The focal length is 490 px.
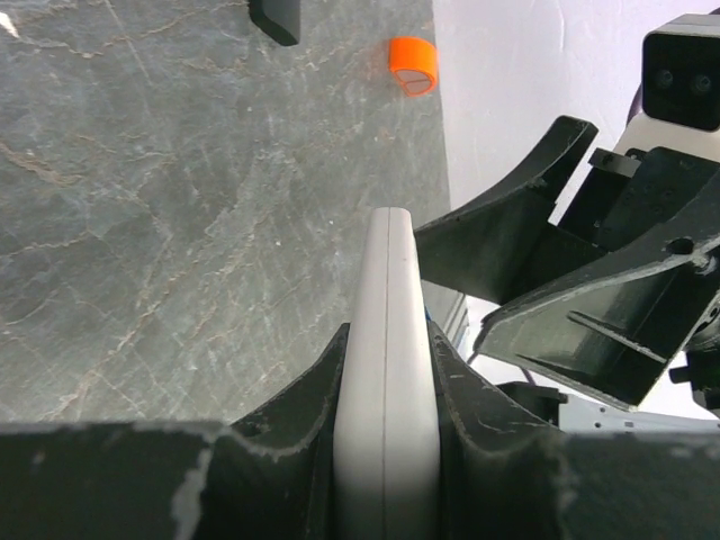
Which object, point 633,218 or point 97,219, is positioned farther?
point 633,218

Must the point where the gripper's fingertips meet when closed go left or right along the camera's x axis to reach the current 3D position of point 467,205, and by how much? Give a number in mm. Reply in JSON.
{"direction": "right", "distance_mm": 40}

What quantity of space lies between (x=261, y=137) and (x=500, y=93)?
500mm

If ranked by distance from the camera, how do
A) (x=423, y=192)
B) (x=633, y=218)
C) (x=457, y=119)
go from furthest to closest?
(x=457, y=119), (x=423, y=192), (x=633, y=218)

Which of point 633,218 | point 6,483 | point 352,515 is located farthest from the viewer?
point 633,218

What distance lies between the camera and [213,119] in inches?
9.45

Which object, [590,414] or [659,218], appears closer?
[659,218]

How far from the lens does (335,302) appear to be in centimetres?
36.1

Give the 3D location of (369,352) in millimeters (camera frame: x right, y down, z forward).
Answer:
(2, 15, 90)

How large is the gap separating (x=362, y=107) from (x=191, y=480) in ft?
1.312

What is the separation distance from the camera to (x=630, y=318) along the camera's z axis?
0.175m

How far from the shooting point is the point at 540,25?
0.629 m

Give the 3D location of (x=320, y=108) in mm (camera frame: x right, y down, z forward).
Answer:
(-27, -112, 339)

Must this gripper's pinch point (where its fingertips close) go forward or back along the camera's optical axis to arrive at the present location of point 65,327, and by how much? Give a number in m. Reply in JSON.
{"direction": "forward", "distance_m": 0.022}

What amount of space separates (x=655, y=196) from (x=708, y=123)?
0.041 m

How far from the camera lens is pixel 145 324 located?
20.2 centimetres

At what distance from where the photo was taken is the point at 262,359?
10.80 inches

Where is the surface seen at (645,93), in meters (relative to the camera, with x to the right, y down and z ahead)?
(0.135, -0.083, 0.219)

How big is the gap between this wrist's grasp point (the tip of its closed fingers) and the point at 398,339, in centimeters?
5.5

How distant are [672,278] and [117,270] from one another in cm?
20.9

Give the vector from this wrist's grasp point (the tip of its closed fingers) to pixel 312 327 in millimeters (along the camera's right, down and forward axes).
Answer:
(-41, 19, 178)

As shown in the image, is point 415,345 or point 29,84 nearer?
point 415,345

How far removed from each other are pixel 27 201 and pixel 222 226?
93mm

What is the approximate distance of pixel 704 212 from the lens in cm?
16.3

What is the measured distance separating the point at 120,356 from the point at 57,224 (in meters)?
0.054

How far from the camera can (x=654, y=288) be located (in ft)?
0.565

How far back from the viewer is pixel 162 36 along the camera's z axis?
0.692 ft
